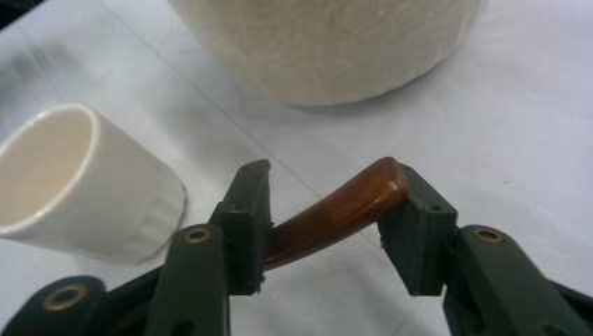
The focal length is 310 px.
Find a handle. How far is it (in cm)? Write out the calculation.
Location: (343, 206)
Endpoints: (322, 199), (346, 237)
Size in the image = sqrt((346 - 322)^2 + (237 - 199)^2) = 45 px
True size ≈ 1.3 cm
Distance = focal length * true size / size in the image = 310 * 1.3 / 45 = 9.0 cm
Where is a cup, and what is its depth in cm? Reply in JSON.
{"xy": [77, 182], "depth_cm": 11.6}
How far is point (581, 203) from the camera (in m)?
0.12
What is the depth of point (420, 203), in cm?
7.4
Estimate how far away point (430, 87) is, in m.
0.17
